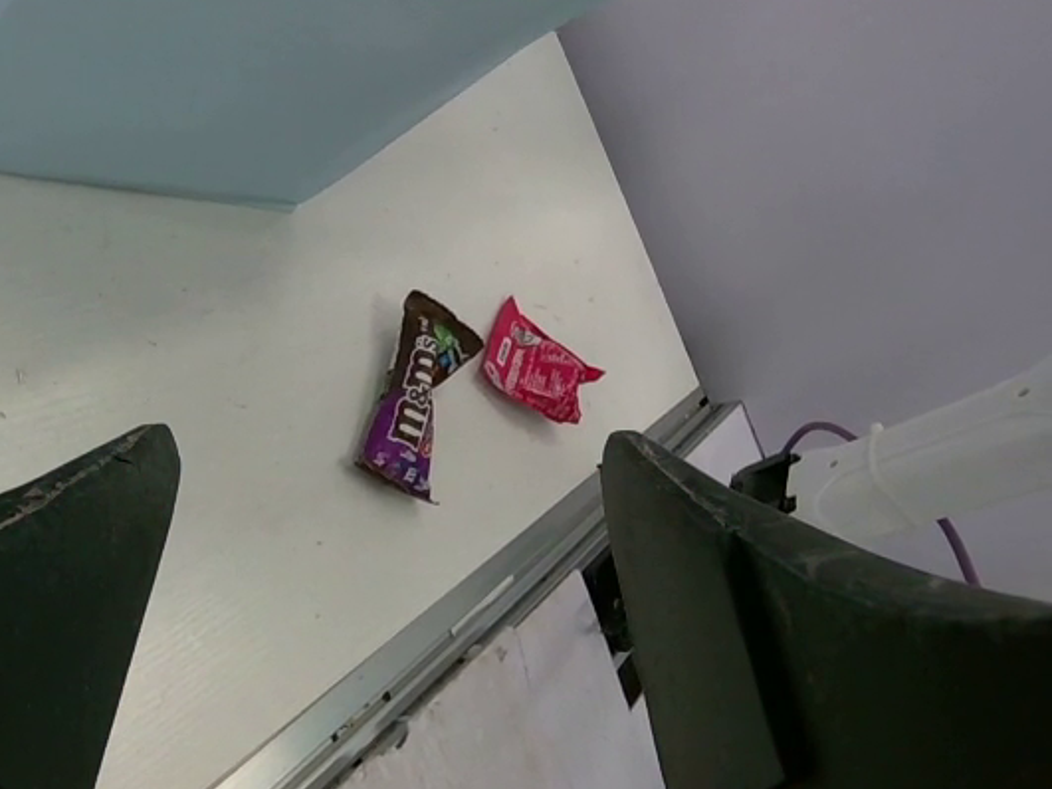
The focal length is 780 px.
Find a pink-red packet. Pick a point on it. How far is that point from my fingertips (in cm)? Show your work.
Where the fingertips would meet: pixel (384, 446), depth: about 14.9 cm
Pink-red packet: pixel (531, 365), depth: about 58.9 cm
Forward = object depth - fingertip depth = 58.9 - 14.9 = 44.0 cm
Right of the fingertips: about 9.5 cm
Down from the fingertips: about -1.1 cm
Total distance = sqrt(forward^2 + right^2 + down^2) = sqrt(44.0^2 + 9.5^2 + (-1.1)^2) = 45.0 cm
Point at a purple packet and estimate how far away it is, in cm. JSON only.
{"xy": [434, 345], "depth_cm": 48.8}
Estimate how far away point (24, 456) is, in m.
0.334
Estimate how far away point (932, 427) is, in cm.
48.3
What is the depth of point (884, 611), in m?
0.062
